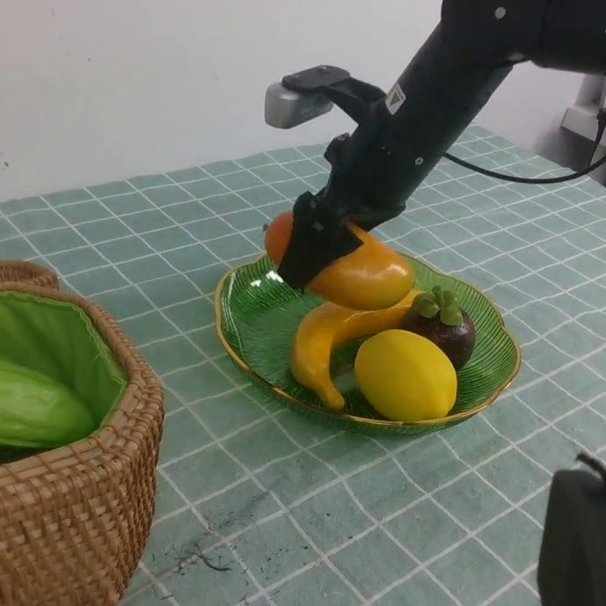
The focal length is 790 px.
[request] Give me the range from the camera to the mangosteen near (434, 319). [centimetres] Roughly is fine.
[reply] It's about 63 cm away.
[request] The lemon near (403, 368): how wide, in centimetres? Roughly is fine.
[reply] Around 7 cm, I'd say.
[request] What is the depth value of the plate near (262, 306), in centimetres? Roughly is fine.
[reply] Estimated at 69 cm.
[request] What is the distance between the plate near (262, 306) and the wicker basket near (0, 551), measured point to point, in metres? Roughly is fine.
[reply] They're about 0.37 m apart.
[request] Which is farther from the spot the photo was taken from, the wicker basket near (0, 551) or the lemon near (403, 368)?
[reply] The lemon is more distant.
